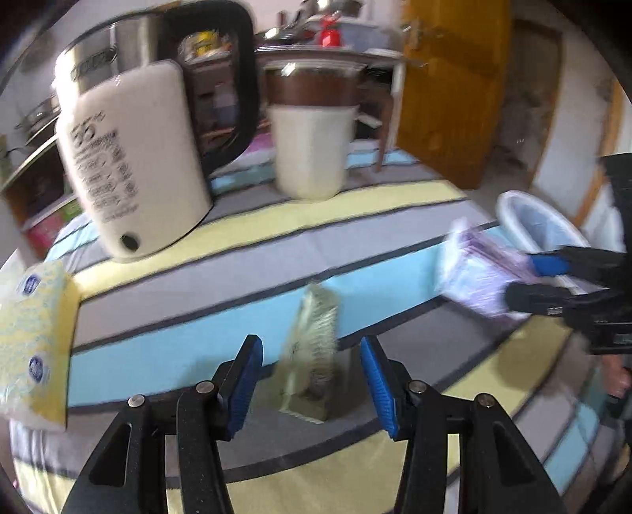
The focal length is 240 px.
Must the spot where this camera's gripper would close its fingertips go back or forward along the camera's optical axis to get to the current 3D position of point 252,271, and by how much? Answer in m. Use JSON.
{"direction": "forward", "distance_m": 0.044}

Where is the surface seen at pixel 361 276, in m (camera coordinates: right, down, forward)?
(0.034, 0.000, 0.171)

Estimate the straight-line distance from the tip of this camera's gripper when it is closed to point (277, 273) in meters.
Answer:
0.06

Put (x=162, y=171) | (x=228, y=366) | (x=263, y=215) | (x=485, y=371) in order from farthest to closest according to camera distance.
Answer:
(x=263, y=215) > (x=162, y=171) > (x=485, y=371) > (x=228, y=366)

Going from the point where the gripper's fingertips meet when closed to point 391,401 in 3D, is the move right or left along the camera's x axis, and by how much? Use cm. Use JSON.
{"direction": "right", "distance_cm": 2.7}

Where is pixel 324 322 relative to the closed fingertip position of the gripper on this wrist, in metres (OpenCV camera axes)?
(0.006, -0.010, -0.001)

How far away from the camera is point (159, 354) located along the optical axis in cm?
12.7

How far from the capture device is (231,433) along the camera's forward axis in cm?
6.4

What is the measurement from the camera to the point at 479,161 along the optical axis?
3.897ft

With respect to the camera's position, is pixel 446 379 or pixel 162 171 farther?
pixel 162 171

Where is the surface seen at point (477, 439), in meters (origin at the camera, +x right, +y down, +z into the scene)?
(0.048, 0.048, 0.047)

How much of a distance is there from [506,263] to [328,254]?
0.424 feet

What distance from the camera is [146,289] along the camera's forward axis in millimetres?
161

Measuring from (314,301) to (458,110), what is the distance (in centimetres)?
140.9

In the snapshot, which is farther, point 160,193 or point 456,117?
point 456,117

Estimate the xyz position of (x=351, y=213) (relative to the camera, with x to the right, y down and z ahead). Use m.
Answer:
(0.036, -0.059, 0.223)

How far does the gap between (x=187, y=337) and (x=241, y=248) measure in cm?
8.4

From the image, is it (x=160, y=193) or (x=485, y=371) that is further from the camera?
(x=160, y=193)

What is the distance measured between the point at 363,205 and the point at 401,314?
0.421 ft

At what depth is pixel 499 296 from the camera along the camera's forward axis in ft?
0.38

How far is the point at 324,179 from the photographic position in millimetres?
221

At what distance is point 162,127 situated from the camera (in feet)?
0.44

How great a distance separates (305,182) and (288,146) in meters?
0.04

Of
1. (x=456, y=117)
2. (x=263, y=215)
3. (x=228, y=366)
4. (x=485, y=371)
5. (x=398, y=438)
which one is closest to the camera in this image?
(x=398, y=438)

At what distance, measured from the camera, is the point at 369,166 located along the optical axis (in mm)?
297

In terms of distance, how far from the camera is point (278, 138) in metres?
0.19

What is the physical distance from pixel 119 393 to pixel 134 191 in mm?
148
